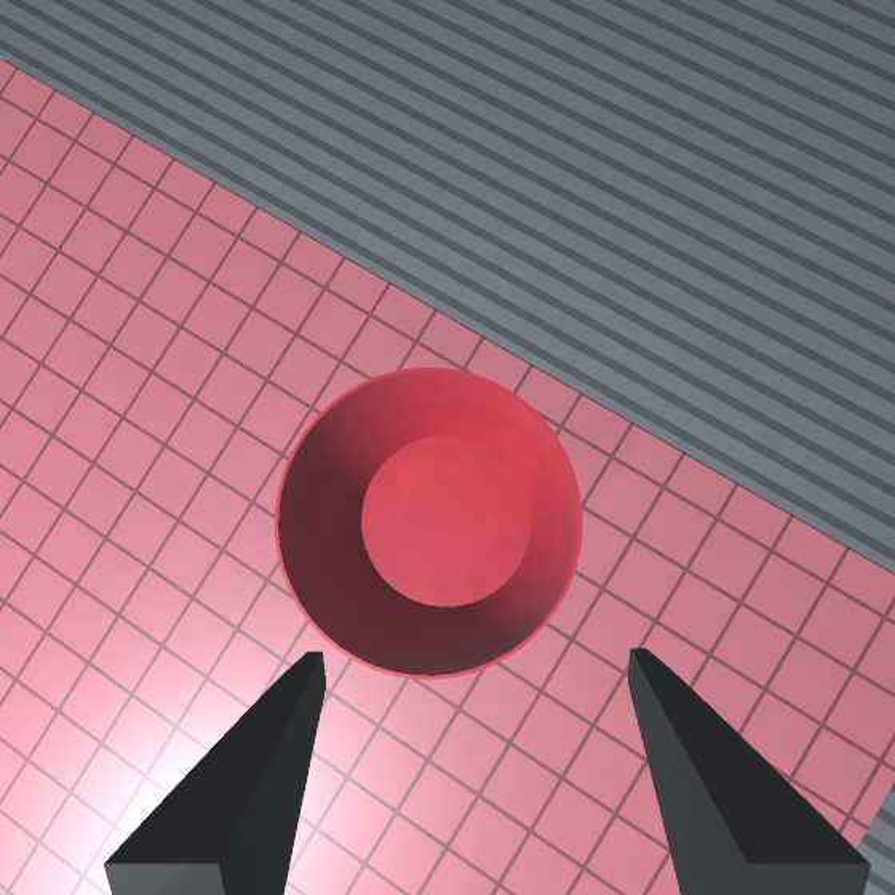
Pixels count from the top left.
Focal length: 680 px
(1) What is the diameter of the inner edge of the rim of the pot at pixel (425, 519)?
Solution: 22.3 cm
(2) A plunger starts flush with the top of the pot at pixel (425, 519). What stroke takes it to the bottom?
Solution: 14.1 cm
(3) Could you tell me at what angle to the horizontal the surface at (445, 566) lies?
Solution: 0 degrees
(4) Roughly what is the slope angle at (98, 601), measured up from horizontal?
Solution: 0 degrees
